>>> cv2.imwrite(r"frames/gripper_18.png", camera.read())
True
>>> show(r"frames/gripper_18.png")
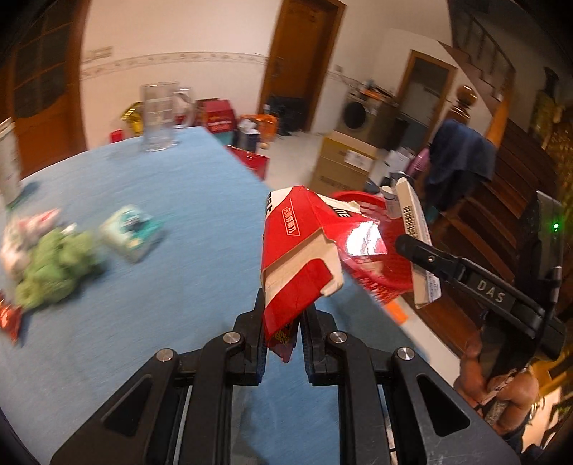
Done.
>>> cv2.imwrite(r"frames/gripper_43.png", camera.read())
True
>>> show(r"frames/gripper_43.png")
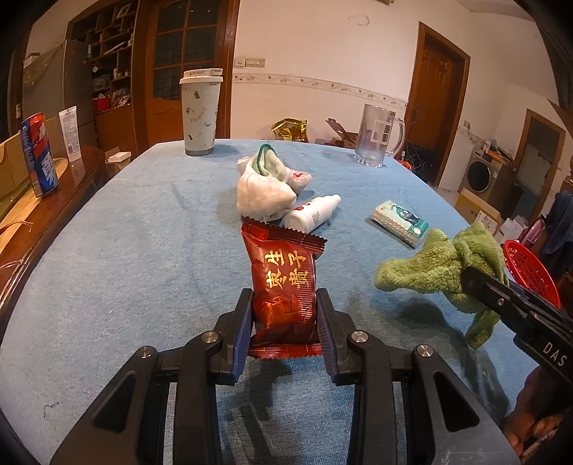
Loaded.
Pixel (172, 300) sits 0.16 m from the camera.
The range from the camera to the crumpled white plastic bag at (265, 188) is 0.22 m.
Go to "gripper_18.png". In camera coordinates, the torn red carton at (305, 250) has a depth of 0.08 m.
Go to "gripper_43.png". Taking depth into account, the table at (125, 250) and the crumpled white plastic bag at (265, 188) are 0.16 m apart.
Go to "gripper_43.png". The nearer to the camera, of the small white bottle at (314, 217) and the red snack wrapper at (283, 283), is the red snack wrapper.
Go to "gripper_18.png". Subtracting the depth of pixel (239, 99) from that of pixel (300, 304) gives -1.94 m.
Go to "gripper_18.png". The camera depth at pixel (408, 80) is 2.52 m.
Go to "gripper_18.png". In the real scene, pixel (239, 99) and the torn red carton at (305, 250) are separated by 2.50 m, point to point.
